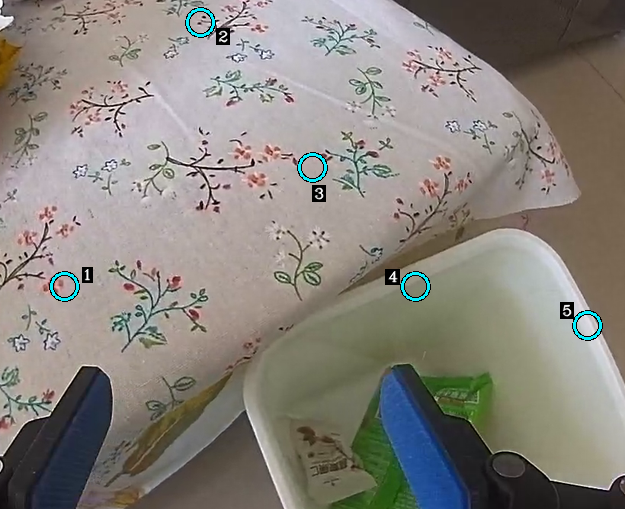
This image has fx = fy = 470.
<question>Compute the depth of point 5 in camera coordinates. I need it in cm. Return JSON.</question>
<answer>{"estimate_cm": 27.1}</answer>
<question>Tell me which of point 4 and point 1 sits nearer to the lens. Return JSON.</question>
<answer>{"estimate": "point 1"}</answer>
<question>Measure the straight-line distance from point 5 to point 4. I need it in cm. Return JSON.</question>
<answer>{"estimate_cm": 12.3}</answer>
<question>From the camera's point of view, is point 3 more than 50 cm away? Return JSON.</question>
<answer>{"estimate": false}</answer>
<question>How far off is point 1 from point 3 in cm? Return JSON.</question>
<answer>{"estimate_cm": 14.3}</answer>
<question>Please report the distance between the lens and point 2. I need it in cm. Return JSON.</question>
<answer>{"estimate_cm": 30.2}</answer>
